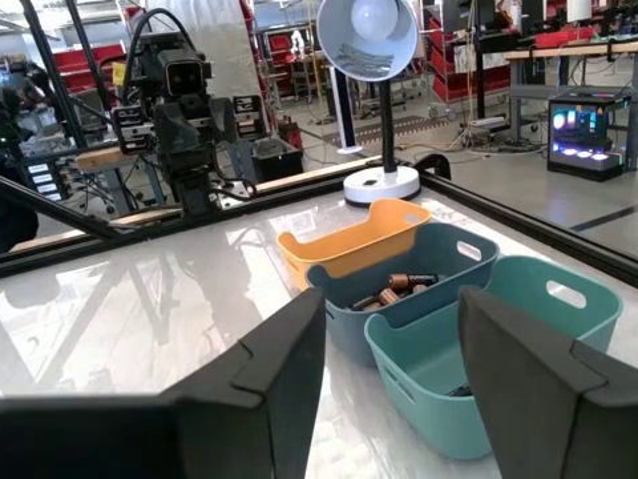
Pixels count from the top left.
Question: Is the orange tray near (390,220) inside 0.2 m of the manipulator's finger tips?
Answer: no

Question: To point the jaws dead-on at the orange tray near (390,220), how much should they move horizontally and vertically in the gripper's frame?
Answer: right by 0.033 m, then down by 0.100 m

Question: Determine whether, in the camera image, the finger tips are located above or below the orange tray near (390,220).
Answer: below

